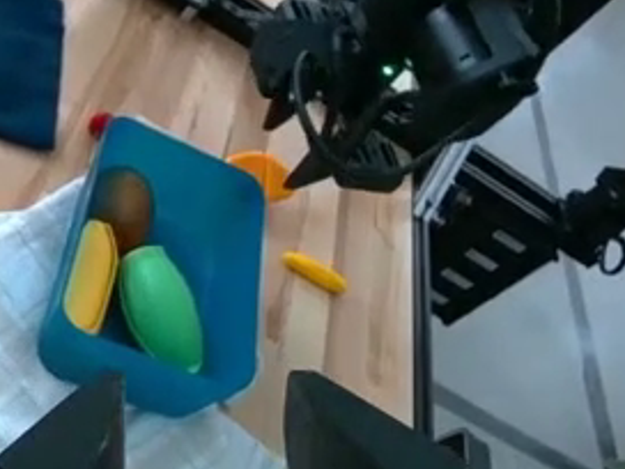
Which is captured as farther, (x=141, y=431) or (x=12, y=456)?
(x=141, y=431)

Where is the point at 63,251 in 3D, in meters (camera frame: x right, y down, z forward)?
(-0.172, 0.011, 0.494)

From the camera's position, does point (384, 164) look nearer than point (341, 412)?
No

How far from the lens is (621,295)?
3.501 meters

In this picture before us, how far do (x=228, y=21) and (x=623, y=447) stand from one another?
242.0 centimetres

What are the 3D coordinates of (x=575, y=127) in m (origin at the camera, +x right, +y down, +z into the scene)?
(1.195, -0.492, 3.863)

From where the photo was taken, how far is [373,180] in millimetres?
551

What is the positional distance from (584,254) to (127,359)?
2.542 ft

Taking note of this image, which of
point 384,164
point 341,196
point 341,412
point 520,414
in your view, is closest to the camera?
point 341,412

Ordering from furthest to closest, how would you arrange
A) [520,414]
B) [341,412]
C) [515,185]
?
[520,414] > [515,185] > [341,412]

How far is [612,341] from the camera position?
3.174 metres

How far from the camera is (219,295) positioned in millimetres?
523

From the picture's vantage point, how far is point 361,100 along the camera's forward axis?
56.4cm

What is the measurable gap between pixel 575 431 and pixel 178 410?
2411 mm

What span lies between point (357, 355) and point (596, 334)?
269.2 centimetres

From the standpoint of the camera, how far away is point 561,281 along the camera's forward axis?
3233 millimetres

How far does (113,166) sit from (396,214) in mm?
397

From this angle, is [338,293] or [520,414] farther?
[520,414]

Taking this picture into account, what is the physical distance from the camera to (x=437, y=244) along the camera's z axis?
1023mm

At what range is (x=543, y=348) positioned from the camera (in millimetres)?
2826

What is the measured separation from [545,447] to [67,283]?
228.9cm

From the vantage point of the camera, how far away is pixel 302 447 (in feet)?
0.319

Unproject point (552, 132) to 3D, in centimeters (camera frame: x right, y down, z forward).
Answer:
(103.7, -44.8, 365.8)
